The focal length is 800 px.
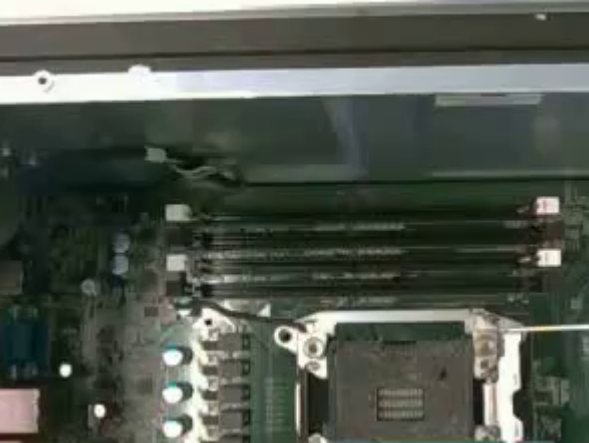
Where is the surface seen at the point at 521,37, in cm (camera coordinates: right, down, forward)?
(5.2, -4.2, 18.0)

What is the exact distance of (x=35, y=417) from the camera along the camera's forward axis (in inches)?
12.18

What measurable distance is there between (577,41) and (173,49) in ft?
0.307

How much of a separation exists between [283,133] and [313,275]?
0.077m

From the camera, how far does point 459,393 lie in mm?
310

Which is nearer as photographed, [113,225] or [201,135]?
[201,135]

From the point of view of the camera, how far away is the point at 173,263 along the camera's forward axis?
1.053 ft

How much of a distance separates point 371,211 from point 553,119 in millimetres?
104

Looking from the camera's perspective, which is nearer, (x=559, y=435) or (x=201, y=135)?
(x=201, y=135)

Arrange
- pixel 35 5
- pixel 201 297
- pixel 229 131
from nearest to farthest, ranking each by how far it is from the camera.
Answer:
pixel 229 131 → pixel 201 297 → pixel 35 5

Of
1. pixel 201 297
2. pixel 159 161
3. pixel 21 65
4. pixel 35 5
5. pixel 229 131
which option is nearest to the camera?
pixel 21 65

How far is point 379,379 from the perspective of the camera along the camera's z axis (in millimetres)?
316

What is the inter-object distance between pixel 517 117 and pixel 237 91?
0.313 ft

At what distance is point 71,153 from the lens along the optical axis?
29.1cm

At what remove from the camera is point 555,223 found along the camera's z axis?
12.01 inches

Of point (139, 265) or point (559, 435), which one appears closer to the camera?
point (559, 435)

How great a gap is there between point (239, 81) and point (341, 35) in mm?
26

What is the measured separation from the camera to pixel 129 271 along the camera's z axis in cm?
34.1

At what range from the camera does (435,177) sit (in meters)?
0.323

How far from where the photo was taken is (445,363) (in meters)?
0.313

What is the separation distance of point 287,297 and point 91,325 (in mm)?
83

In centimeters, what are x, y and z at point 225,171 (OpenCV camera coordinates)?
(-2.7, -2.0, 33.4)

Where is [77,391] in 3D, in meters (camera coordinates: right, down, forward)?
(-0.089, 0.071, 0.337)
